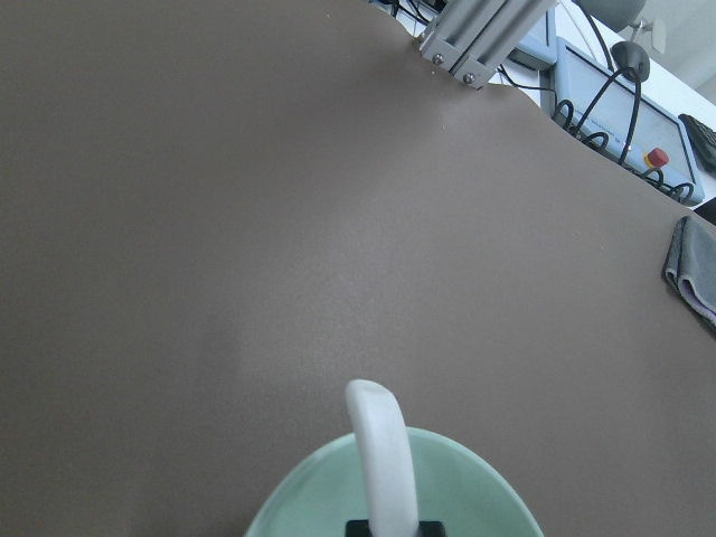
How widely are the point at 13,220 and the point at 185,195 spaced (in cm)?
7.7

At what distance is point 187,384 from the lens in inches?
8.86

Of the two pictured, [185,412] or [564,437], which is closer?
[185,412]

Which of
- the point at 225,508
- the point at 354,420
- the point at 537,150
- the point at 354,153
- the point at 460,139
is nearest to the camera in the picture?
the point at 354,420

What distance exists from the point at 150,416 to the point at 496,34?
0.387m

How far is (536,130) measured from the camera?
1.612 ft

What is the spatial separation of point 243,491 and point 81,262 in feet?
0.398

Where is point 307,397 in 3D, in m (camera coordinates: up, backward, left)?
(-0.060, -0.249, 0.025)

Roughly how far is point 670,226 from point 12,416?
1.869ft

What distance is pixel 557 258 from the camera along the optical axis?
40.5cm

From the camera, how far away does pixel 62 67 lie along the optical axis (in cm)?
27.3

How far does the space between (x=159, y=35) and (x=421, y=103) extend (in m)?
0.200

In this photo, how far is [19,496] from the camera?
0.179m

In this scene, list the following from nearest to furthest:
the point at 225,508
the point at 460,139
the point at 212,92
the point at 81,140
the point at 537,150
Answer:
the point at 225,508 < the point at 81,140 < the point at 212,92 < the point at 460,139 < the point at 537,150

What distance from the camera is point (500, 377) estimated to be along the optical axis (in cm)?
31.5

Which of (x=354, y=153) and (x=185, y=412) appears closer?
(x=185, y=412)

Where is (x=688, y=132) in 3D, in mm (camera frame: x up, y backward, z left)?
(250, -931, -593)

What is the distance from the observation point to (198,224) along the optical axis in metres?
0.266

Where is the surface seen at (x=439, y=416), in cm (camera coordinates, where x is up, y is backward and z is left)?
(-7.8, -28.0, -4.3)

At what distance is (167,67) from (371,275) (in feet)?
0.567

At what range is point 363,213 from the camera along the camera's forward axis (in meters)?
0.327

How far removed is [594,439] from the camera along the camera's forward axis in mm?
329

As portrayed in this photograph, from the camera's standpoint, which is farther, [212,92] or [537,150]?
[537,150]
